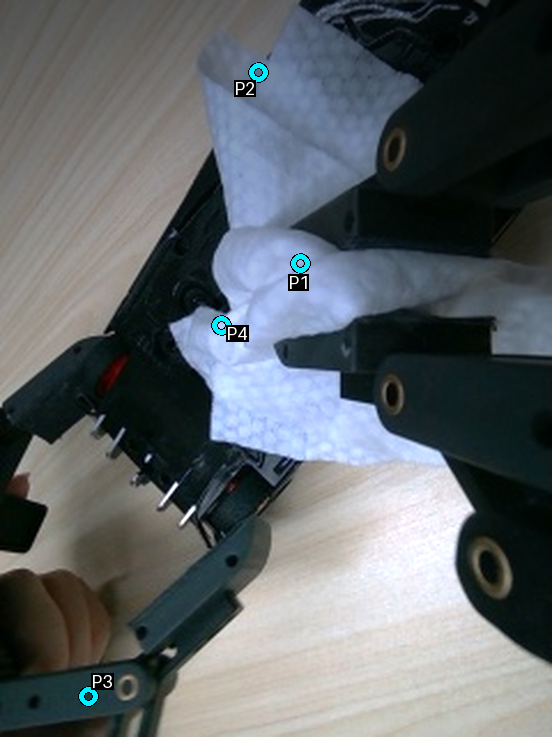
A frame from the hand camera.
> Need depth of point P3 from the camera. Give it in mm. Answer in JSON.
{"result_mm": 121}
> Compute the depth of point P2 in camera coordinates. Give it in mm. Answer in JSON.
{"result_mm": 89}
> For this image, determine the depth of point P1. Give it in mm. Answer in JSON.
{"result_mm": 79}
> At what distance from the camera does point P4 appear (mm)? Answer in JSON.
{"result_mm": 95}
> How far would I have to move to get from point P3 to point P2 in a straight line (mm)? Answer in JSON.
{"result_mm": 142}
